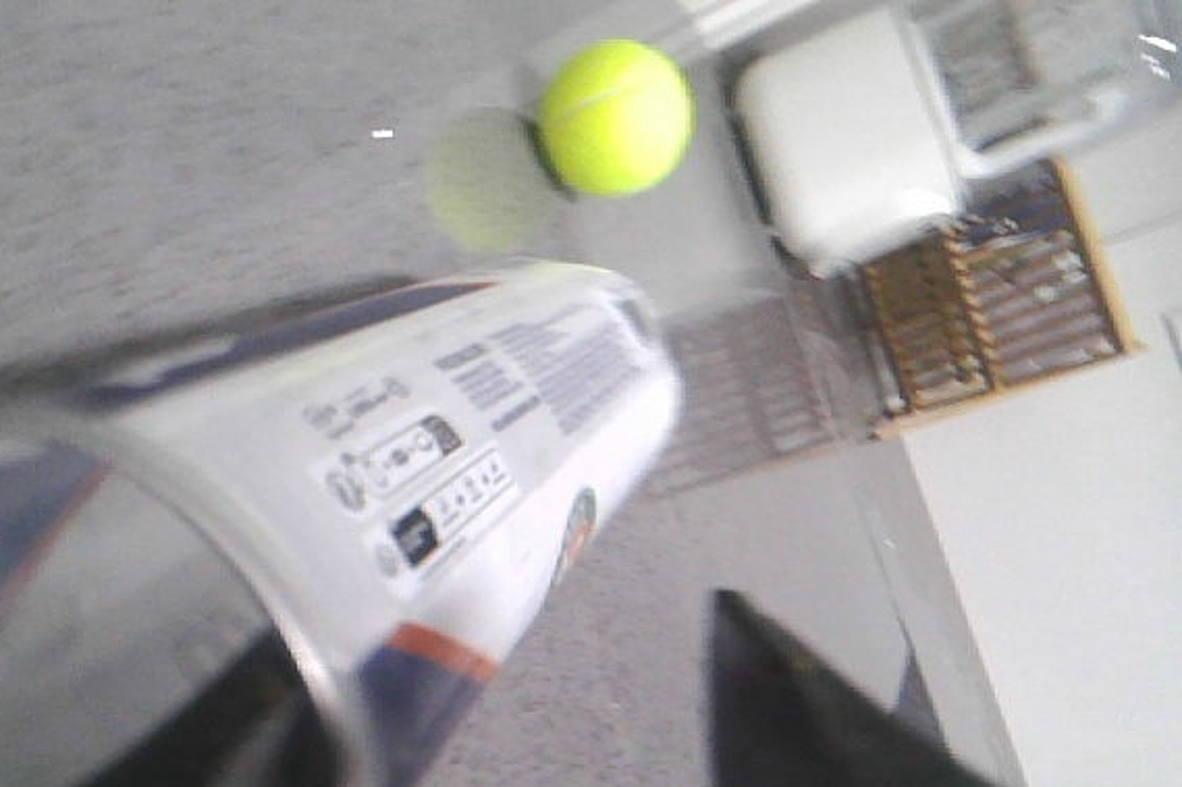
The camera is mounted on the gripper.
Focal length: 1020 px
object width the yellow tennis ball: 6.7 centimeters
